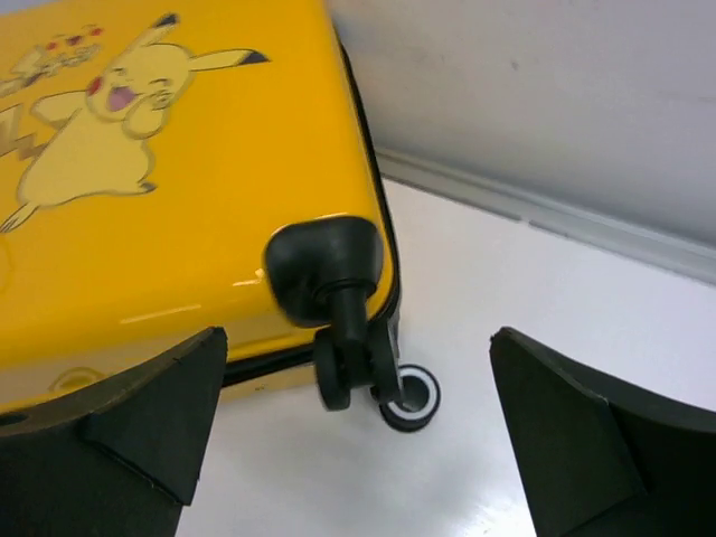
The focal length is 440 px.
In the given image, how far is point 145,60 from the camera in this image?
1.193ft

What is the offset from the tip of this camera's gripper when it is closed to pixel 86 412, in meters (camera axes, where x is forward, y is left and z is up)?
(-0.070, 0.048, -0.004)

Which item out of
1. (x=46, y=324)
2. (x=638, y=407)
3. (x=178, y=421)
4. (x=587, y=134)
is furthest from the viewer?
(x=587, y=134)

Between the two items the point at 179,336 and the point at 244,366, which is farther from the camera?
the point at 244,366

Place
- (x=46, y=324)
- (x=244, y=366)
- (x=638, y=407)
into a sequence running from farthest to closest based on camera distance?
(x=244, y=366) > (x=46, y=324) > (x=638, y=407)

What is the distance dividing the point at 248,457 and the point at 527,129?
17.79 inches

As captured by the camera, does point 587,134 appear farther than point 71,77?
Yes

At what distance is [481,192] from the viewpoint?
0.54 m

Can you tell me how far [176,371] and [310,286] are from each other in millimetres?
161

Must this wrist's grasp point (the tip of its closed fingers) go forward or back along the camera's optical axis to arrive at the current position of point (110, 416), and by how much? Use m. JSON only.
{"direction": "back", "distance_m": 0.068}

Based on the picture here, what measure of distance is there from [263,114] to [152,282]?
0.14 metres

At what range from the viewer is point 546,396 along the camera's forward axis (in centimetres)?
10.6

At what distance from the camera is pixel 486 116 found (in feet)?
1.64

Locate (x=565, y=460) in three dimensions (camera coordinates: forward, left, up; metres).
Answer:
(0.096, -0.044, -0.041)

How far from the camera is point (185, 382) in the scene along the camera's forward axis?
11.5 centimetres

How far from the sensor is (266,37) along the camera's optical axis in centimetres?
35.8

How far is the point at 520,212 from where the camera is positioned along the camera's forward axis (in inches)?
20.50

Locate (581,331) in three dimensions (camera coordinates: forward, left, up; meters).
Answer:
(0.440, -0.216, -0.058)

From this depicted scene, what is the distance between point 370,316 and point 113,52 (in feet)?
1.06

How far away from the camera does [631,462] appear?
0.07m

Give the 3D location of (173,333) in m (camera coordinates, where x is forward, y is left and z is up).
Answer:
(0.273, 0.120, -0.037)

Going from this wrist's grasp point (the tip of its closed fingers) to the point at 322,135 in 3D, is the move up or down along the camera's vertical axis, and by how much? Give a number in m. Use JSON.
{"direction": "up", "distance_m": 0.117}

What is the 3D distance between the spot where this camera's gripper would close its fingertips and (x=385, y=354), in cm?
11.2

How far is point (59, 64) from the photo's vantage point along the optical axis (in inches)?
14.84

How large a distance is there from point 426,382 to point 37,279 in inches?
12.10

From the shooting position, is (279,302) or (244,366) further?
(244,366)

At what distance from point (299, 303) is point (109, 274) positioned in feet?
0.40
